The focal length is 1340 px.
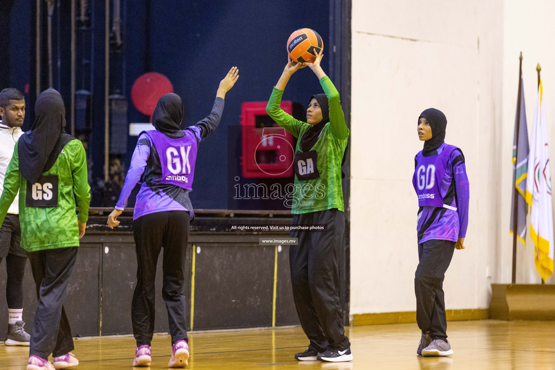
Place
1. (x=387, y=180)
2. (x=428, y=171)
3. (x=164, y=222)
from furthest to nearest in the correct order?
(x=387, y=180) → (x=428, y=171) → (x=164, y=222)

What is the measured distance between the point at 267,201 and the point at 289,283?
1.99m

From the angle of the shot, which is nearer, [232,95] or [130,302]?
[130,302]

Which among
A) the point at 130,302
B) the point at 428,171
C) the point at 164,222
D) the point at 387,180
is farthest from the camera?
the point at 387,180

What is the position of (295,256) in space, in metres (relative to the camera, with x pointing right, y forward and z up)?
(0.12, 8.87, -0.47)

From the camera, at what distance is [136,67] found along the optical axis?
17422 mm

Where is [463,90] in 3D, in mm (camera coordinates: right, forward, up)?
(2198, 15883, 1119)

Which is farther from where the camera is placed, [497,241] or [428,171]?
[497,241]

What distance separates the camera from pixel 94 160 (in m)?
17.1

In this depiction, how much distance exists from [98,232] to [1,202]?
4063 mm

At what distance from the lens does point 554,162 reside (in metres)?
17.2

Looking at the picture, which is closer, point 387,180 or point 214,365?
point 214,365

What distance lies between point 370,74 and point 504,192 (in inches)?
115

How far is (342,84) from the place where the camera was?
1420 cm

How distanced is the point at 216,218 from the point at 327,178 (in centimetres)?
410

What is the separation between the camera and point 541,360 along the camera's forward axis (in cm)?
891

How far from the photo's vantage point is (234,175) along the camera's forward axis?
16.1 metres

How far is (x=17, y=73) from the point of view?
640 inches

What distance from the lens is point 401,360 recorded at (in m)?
8.94

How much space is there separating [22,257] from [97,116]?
23.0 ft

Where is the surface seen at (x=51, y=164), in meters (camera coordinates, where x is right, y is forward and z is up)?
(-1.27, 7.55, 0.12)

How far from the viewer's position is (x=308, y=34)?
930 centimetres

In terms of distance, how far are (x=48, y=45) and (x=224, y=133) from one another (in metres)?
2.52
